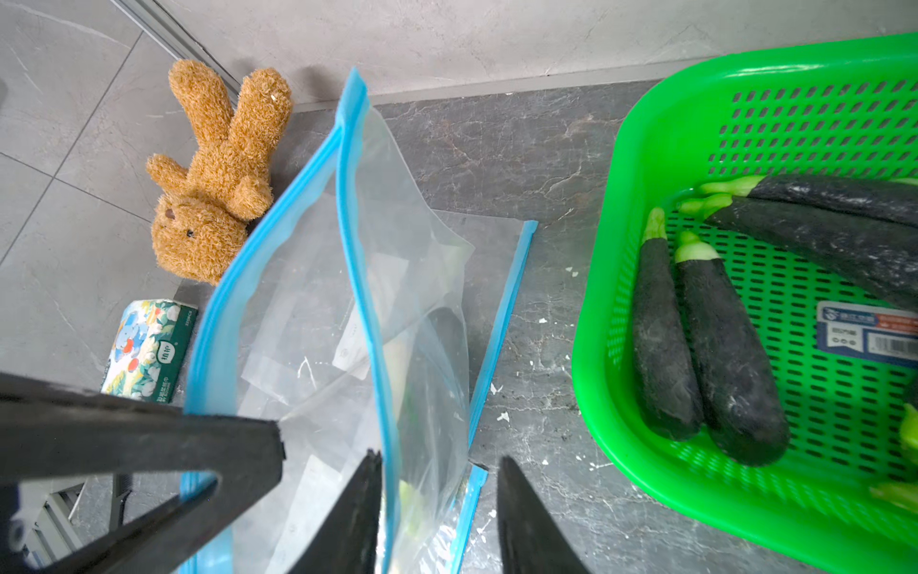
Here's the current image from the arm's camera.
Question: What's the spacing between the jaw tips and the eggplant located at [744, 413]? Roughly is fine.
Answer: 215 mm

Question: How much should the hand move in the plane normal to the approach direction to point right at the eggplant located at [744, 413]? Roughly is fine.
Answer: right: 187 mm, down: 66 mm

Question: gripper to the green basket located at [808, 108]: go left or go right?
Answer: right

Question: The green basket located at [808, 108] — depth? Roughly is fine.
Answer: 212 mm

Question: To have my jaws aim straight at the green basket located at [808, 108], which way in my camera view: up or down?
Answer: up

